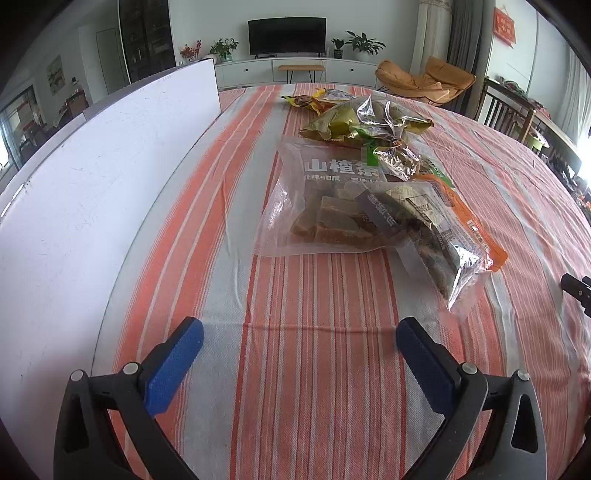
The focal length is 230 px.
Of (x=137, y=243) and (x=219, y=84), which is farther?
(x=219, y=84)

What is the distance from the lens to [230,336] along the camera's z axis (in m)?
0.114

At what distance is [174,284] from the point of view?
0.132 metres

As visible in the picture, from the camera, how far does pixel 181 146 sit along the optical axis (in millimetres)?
215

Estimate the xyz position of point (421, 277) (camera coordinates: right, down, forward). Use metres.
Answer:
(0.066, 0.013, 0.110)

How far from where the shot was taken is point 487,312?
4.54 inches

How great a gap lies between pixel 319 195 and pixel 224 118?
0.851ft

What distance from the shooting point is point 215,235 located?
15.6cm

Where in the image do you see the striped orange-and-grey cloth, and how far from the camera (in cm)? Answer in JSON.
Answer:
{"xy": [318, 355], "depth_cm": 10.9}

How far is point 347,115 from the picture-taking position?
6.62 inches

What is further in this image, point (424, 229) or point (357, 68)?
point (357, 68)

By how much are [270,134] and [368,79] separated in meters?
2.679

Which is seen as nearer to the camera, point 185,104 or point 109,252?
point 109,252

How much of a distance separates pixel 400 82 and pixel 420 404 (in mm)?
2052

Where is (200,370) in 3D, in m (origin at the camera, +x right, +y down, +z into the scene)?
(-0.052, 0.062, 0.101)

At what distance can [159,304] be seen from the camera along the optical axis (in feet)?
0.403

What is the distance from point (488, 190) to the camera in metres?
0.201

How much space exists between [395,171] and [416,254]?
0.086 meters

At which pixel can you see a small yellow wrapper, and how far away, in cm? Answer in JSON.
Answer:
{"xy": [301, 100], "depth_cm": 29.7}

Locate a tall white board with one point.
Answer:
[103, 177]
